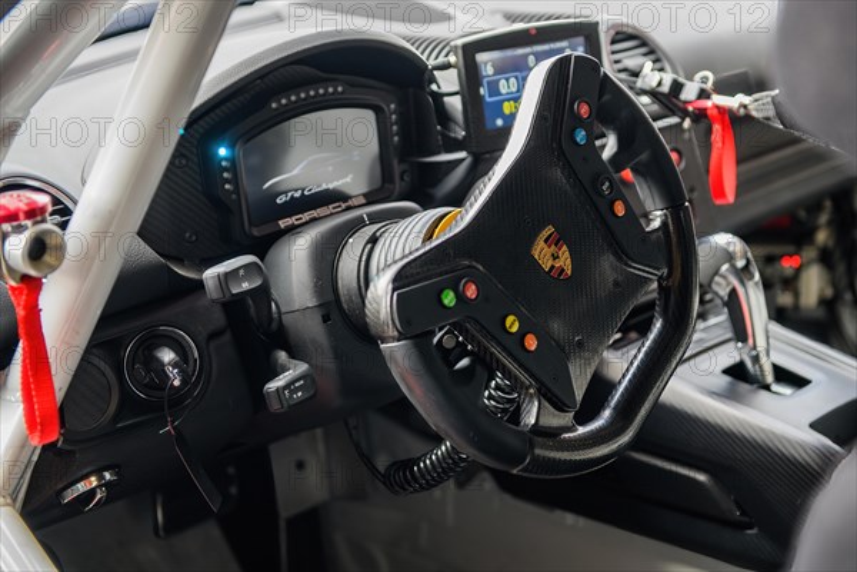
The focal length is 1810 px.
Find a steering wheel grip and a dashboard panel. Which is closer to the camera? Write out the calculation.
Steering wheel grip: pixel (626, 249), depth ≈ 141.4 cm
Dashboard panel: pixel (292, 146), depth ≈ 159.2 cm
Compare the depths: 141.4 < 159.2
Closer to the camera: steering wheel grip
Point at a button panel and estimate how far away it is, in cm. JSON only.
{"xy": [490, 329], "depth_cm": 131.5}
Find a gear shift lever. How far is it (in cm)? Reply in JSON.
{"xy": [739, 299], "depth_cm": 175.4}
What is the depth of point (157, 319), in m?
1.516
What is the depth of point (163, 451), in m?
1.552
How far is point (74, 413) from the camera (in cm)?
146.0
